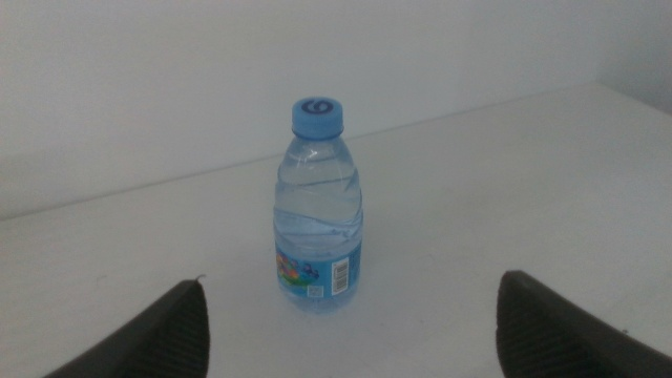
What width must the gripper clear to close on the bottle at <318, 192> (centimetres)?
roughly 6.0cm
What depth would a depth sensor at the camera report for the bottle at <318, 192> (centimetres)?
roughly 31.1cm
